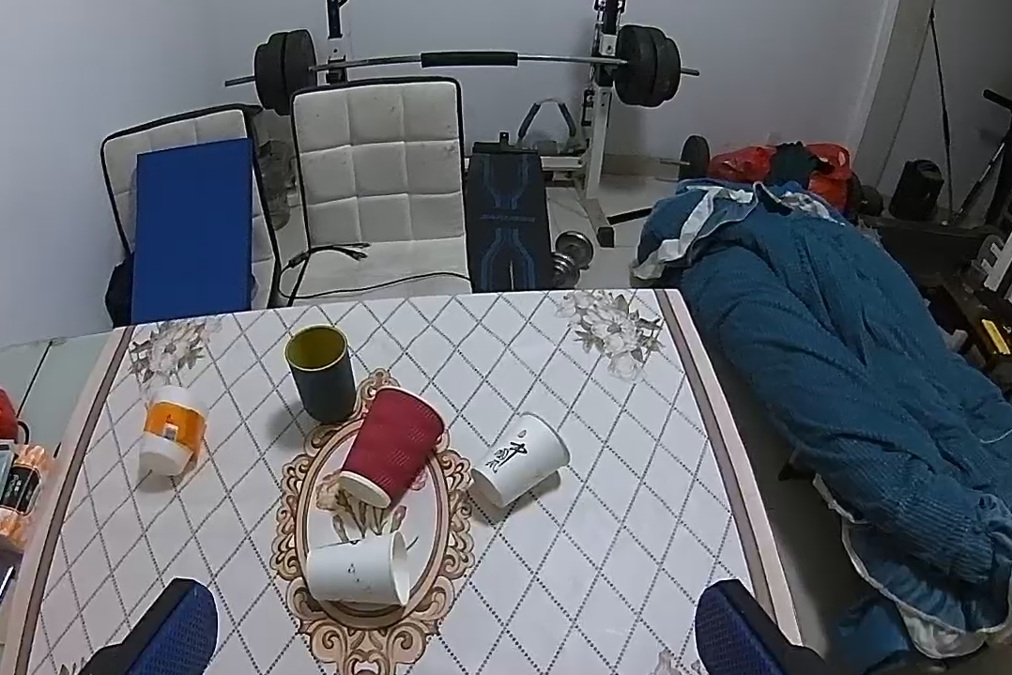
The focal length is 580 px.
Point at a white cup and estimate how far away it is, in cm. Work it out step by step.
Position in the image: (530, 452)
Opposite edges: (479, 488), (555, 430)
Size in pixels = √((555 - 479)² + (488 - 430)²) = 96 px
Real size ≈ 10.0 cm
Depth = focal length × real size / size in pixels = 580 × 10.0 / 96 = 60.4 cm
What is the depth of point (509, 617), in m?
0.548
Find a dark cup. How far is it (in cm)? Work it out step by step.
Position in the image: (316, 354)
Opposite edges: (308, 328), (340, 421)
Size in pixels = √((340 - 308)² + (421 - 328)²) = 98 px
Real size ≈ 11.7 cm
Depth = focal length × real size / size in pixels = 580 × 11.7 / 98 = 69.2 cm
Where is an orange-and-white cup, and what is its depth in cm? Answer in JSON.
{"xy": [176, 418], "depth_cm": 62.7}
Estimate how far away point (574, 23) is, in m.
1.897
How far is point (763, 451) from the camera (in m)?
1.526
